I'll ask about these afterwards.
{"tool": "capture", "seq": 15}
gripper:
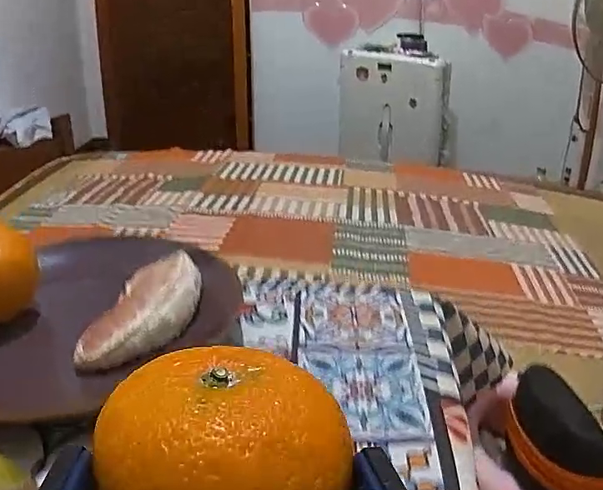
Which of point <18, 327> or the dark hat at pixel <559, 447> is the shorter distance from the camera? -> Point <18, 327>
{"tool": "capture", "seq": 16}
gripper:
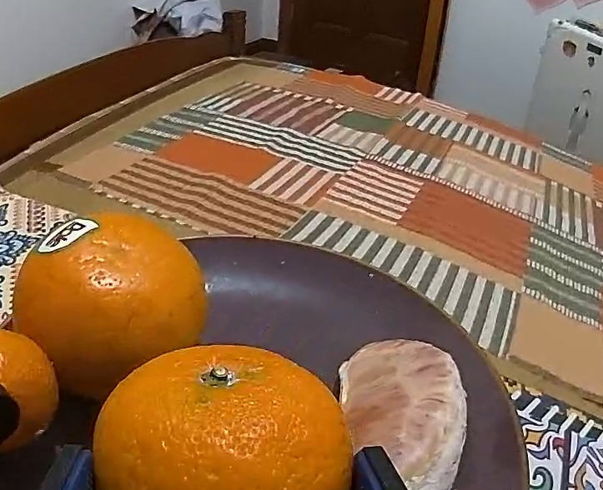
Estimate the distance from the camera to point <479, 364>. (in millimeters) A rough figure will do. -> Approximately 188mm
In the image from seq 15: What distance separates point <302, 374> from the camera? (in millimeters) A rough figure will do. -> Approximately 120mm
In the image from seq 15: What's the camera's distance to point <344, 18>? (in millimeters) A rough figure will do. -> Approximately 1969mm
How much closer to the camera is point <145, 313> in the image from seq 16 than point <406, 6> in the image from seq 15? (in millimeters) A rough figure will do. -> 1767mm
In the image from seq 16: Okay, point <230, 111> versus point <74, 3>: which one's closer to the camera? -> Point <230, 111>
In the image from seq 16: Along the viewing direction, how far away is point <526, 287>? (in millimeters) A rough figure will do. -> Approximately 607mm
